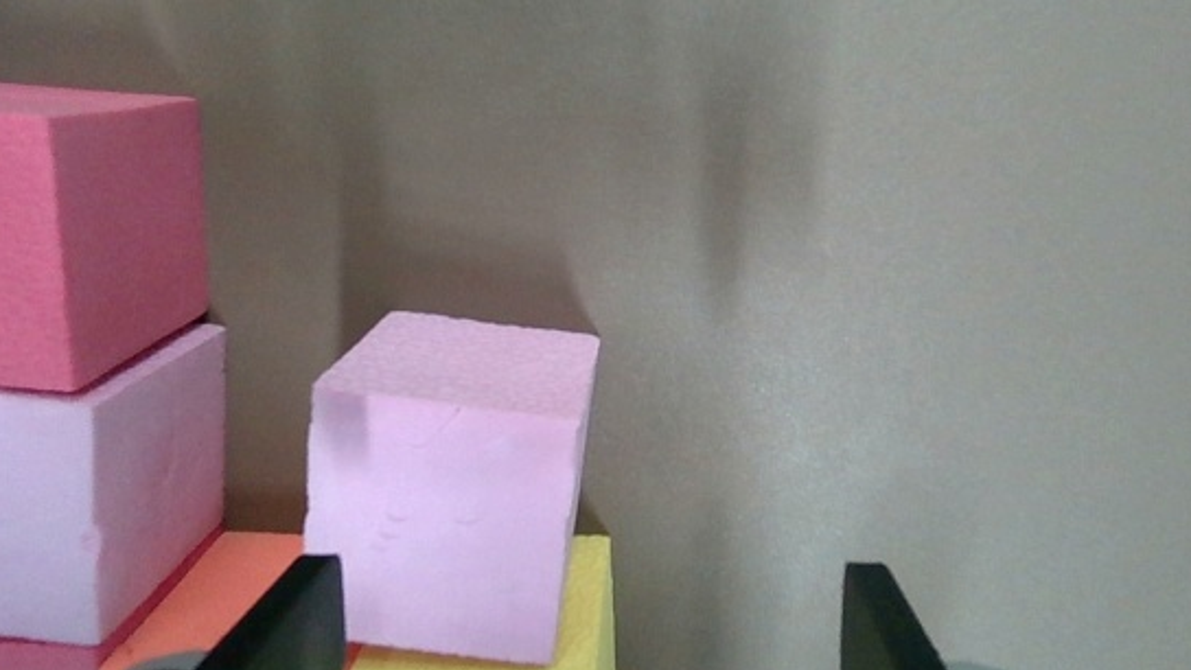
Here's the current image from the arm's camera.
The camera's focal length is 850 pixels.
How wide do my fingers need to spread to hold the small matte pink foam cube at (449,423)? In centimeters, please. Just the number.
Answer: 5.4
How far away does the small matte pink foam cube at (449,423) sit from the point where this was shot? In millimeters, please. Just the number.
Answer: 167
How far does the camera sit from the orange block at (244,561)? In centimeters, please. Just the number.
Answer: 23.9
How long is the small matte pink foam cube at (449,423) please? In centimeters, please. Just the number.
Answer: 8.1
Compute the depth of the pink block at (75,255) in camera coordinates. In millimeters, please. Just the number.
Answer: 175
